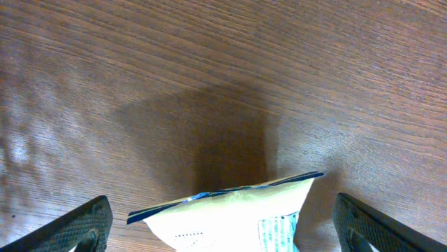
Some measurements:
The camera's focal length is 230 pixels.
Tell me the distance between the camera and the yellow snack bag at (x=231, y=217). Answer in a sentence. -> Along the camera's viewing axis, the yellow snack bag at (x=231, y=217) is 16.2 cm out.
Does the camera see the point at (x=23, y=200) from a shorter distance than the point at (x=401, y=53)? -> no
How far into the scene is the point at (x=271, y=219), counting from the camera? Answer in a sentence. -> The camera sees the point at (x=271, y=219) at a depth of 16.6 cm.
